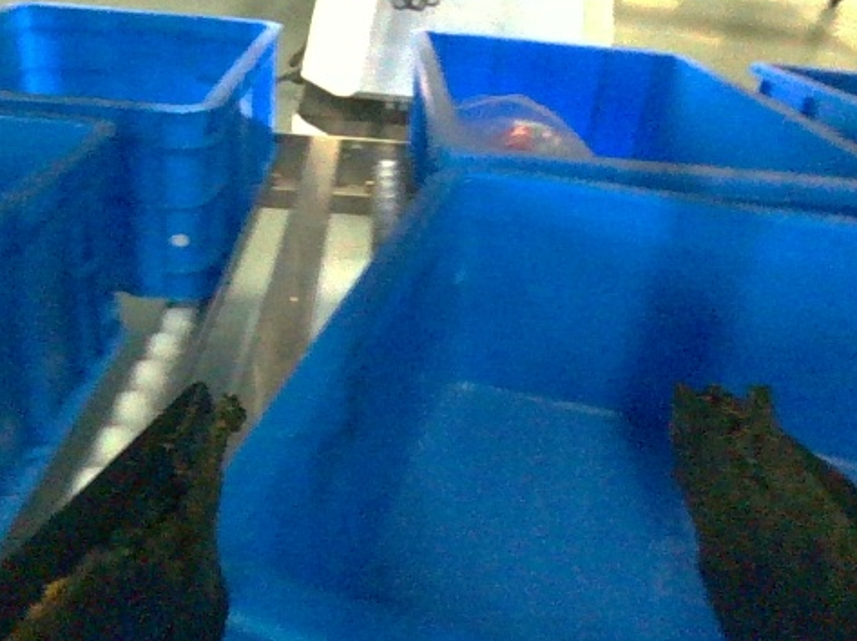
Measured at the fingertips, my distance to the blue box seen at (452, 495) is three hundred forty-four millimetres.
